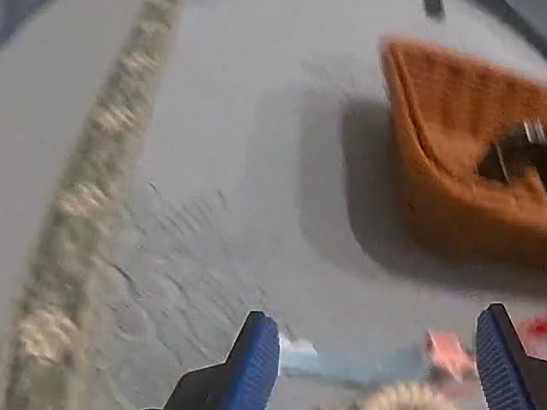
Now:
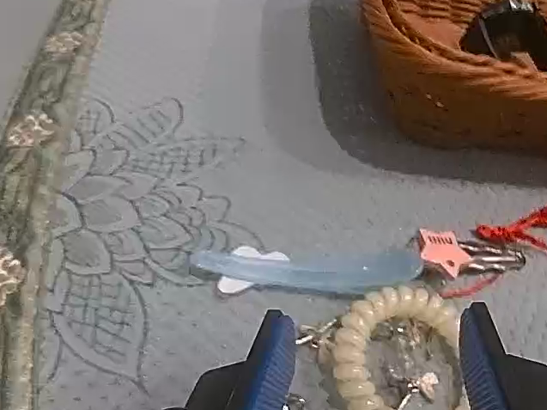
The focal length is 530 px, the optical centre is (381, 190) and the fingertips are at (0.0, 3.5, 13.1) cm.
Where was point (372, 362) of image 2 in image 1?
out of view
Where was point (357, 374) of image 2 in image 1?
out of view
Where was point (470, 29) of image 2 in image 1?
[487, 153]
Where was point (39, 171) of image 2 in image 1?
[94, 242]
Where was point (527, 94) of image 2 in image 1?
[531, 226]
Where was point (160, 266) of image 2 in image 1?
[201, 343]
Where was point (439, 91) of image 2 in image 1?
[456, 216]
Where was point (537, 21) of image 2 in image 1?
out of view
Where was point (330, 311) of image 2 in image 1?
[348, 398]
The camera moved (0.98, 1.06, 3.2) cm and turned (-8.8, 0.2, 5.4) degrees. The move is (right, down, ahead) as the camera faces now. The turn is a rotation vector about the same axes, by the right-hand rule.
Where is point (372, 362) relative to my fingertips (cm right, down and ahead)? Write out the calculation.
Same point in image 1: out of view, so can't triangulate
Estimated depth: about 16.7 cm
Right of the camera: about -0.3 cm
Down from the camera: about 5.6 cm
From the fingertips = (right, down, depth) - fingertips = (-0.3, 5.6, 16.7) - (0.0, 3.5, 13.1) = (-0.3, 2.1, 3.6) cm
If I closed now, would that point be between the fingertips? no
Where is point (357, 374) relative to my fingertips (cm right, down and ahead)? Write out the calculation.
Same point in image 1: out of view, so can't triangulate
Estimated depth: about 14.8 cm
Right of the camera: about -0.7 cm
Down from the camera: about 5.4 cm
From the fingertips = (right, down, depth) - fingertips = (-0.7, 5.4, 14.8) - (0.0, 3.5, 13.1) = (-0.7, 1.9, 1.7) cm
If I closed now, would that point be between the fingertips? no
